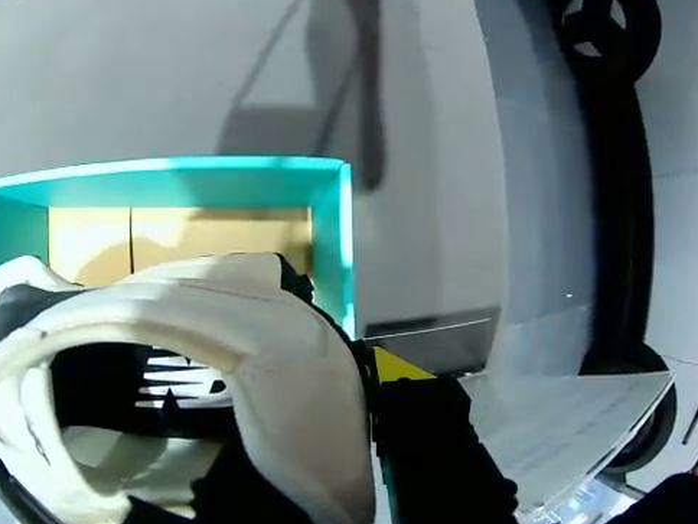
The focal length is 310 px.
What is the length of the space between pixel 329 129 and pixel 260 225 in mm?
139

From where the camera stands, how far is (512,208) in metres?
1.354

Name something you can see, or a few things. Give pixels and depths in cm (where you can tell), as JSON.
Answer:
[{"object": "shoebox", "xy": [335, 227], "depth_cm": 22.2}, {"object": "shoe", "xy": [202, 368]}]

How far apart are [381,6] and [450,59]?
0.137 metres

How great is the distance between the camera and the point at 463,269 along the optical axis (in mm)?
397

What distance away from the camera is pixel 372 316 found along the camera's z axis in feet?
1.206

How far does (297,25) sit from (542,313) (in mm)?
1768

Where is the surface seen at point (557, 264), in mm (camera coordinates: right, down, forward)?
(1207, 39, 1481)

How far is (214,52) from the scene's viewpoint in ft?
0.951

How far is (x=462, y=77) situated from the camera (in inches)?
14.93

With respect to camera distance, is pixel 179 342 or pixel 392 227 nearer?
pixel 179 342

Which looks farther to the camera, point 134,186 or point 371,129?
point 371,129

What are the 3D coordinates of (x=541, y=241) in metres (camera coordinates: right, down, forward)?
(1.047, -0.094, 1.429)

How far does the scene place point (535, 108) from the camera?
1.372 metres

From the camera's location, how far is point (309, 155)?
33.4 centimetres

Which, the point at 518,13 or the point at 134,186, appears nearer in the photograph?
the point at 134,186

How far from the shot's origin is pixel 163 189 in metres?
0.221

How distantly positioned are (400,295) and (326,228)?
161mm
